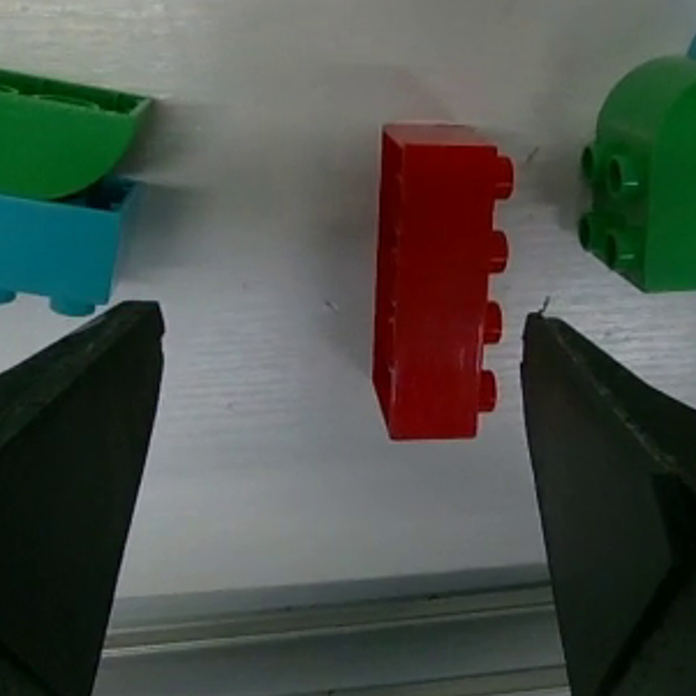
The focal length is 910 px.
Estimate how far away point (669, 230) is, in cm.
18.8
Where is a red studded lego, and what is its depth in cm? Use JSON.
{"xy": [442, 246], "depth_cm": 18.2}
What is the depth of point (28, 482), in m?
0.096
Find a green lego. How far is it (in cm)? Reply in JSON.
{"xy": [667, 142], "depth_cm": 18.3}
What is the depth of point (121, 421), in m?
0.130
